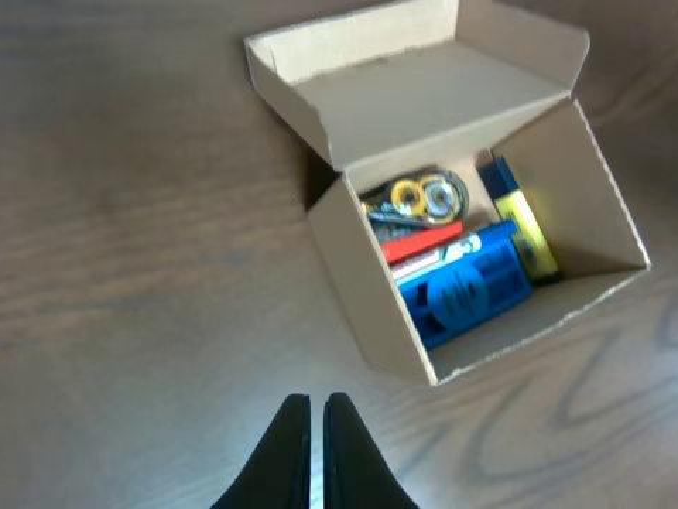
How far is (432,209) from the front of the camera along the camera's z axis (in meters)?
0.361

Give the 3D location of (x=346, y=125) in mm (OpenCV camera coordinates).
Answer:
(5, -87, 312)

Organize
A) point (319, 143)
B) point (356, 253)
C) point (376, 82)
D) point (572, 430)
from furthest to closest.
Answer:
point (572, 430) > point (376, 82) > point (356, 253) > point (319, 143)

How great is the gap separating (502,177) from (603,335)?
0.179 metres

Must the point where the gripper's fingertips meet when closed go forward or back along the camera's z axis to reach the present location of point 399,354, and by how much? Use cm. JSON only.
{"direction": "forward", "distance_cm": 19.8}

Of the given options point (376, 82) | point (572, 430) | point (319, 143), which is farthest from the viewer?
point (572, 430)

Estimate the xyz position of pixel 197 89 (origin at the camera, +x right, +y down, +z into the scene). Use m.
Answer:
(-0.111, -0.129, 0.352)

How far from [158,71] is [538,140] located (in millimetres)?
303

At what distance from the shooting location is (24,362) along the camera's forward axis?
289 millimetres

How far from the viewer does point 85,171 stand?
0.318 meters

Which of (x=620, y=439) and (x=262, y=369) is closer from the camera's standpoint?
(x=262, y=369)

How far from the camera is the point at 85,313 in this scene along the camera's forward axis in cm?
30.4

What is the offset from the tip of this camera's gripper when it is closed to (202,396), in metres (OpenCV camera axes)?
(-0.091, 0.067, 0.224)

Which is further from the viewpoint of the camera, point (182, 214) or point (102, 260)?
point (182, 214)

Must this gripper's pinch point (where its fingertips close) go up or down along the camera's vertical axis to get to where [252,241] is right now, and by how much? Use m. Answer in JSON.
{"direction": "up", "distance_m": 0.044}

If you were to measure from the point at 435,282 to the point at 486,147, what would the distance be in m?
0.142

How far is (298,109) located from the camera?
0.944 ft

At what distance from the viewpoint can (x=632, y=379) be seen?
434mm

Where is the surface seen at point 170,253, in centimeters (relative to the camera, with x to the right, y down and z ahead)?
(-12.3, -0.1, 32.7)

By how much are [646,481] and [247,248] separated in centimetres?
40.9

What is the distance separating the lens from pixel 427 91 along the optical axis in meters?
0.344

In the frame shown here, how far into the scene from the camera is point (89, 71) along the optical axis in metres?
0.329

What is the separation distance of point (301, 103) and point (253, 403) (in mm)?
209

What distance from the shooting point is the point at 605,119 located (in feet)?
1.558

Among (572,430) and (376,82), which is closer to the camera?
(376,82)

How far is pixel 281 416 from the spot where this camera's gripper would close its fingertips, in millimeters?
15

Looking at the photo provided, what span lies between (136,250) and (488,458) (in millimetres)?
320
